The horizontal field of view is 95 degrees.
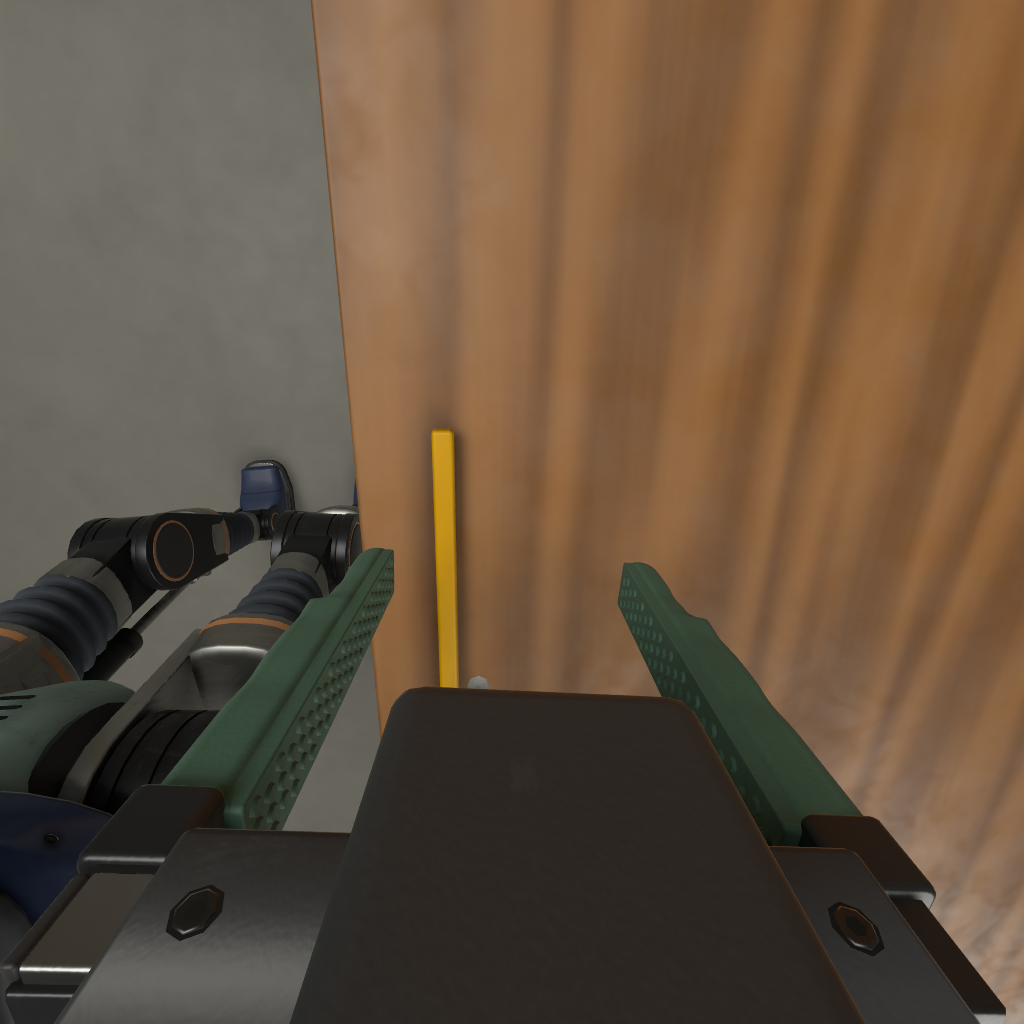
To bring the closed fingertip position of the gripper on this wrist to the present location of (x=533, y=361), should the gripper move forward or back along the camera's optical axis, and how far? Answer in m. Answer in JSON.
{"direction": "forward", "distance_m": 0.048}

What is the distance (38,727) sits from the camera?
33.8cm

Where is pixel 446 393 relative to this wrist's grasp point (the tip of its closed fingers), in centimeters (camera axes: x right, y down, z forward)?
(-2.9, -7.8, 4.9)

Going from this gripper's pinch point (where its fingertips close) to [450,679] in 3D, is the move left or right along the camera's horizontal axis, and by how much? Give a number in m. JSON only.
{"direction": "left", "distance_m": 0.032}

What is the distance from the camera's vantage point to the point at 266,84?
2.938 feet

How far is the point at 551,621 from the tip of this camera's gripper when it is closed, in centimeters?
9.9

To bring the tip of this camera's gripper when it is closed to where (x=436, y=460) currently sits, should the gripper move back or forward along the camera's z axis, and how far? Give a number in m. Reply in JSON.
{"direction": "forward", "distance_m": 0.047}

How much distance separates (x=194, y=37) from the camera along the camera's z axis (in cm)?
86.6

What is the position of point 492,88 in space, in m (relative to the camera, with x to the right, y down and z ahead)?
(-0.008, -0.166, 0.183)

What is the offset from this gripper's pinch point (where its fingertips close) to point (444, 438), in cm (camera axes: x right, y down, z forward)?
(-2.9, -5.7, 4.5)

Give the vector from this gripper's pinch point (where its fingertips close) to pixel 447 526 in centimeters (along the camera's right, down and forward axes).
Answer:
(-3.0, -1.6, 5.7)

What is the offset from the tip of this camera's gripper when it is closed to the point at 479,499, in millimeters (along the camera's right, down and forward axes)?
(-15, -29, 65)

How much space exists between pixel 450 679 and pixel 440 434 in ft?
0.43

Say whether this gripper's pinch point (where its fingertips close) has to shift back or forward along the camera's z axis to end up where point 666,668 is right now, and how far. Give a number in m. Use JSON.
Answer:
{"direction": "back", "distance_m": 0.048}

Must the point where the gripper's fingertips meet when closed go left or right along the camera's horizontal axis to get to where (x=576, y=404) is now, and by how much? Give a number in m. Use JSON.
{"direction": "right", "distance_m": 0.032}

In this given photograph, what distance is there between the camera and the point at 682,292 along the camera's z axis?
0.21 meters

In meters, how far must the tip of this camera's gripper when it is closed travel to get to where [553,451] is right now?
0.08

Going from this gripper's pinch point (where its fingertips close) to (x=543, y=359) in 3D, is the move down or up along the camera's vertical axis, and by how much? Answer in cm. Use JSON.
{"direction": "up", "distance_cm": 9.3}
